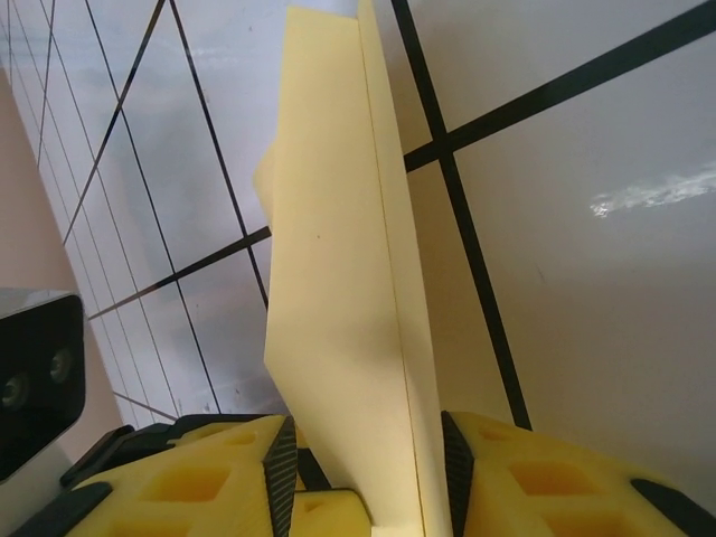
point (245,252) distance to camera: 17 cm
foreground pick, point (368,515) vs point (293,234): point (293,234)
camera-to-point (545,355) distance: 9 cm
point (33,137) vs point (693,448) closest: point (693,448)
point (265,95) z distance from camera: 13 cm
